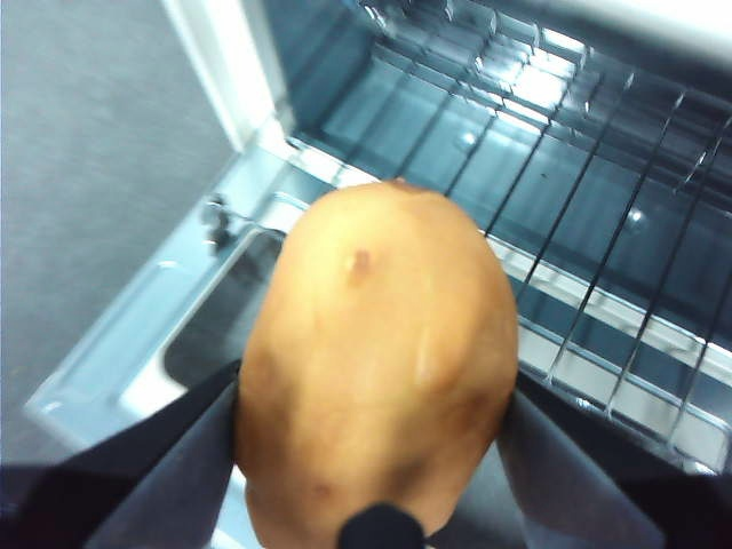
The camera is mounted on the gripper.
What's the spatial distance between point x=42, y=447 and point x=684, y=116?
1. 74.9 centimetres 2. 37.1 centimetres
2
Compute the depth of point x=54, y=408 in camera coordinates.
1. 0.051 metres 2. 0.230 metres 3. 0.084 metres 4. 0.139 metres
2
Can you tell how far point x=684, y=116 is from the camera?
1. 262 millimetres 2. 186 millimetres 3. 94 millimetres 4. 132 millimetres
1
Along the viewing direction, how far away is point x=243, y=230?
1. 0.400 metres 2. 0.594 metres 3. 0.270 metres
3
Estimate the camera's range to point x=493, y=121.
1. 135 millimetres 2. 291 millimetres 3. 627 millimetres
2
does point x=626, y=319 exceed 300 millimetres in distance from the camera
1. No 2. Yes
1
